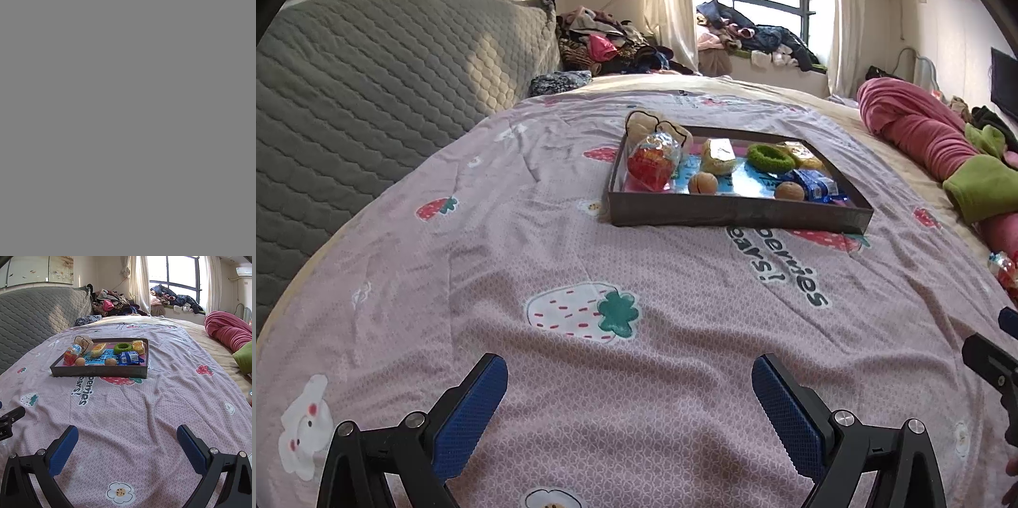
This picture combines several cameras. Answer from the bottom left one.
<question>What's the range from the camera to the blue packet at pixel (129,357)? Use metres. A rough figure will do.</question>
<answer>Roughly 0.33 metres.</answer>
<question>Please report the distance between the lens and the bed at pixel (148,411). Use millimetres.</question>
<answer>The camera is 199 millimetres from the bed at pixel (148,411).</answer>
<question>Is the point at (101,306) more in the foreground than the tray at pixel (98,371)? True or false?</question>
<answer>False.</answer>
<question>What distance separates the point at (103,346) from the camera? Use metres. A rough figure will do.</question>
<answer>The depth is 0.41 metres.</answer>
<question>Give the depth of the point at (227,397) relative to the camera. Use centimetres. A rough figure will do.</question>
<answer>I'd estimate 21 centimetres.</answer>
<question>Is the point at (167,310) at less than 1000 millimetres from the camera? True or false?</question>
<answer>False.</answer>
